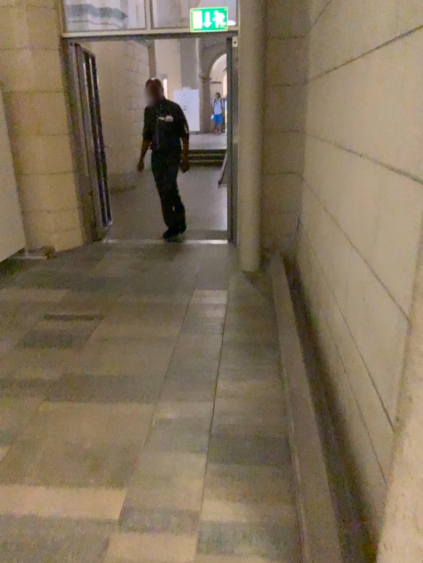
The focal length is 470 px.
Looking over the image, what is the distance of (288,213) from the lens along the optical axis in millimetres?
4676

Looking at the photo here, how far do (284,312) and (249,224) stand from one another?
1163 millimetres

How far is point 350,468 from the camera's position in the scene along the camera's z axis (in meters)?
2.09

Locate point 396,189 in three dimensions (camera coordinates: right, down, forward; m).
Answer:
(0.58, -0.27, 1.48)

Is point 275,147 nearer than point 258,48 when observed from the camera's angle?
No

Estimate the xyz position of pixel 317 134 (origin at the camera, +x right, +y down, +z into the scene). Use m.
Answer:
(0.72, -0.95, 3.18)

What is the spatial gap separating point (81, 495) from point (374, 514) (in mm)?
1140

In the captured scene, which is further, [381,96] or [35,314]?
[35,314]

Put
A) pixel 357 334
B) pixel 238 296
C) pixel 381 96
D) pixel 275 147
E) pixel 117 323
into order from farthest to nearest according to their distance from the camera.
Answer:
pixel 275 147 → pixel 238 296 → pixel 117 323 → pixel 357 334 → pixel 381 96

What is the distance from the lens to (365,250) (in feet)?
6.17

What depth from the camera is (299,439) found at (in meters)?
2.14

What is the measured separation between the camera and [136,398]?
2.52 m

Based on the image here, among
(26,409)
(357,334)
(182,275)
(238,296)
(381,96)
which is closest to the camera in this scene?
(381,96)

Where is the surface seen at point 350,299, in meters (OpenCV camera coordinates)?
(0.64, 0.11, 2.16)

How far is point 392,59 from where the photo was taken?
1.53m

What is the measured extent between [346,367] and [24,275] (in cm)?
327

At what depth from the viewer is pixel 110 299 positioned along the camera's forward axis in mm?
3869

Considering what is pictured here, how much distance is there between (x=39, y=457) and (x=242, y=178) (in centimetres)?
287

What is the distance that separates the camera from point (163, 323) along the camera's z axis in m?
3.43

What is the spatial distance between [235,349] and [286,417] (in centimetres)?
76

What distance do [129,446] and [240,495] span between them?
0.57 m

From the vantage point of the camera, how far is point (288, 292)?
3.86m
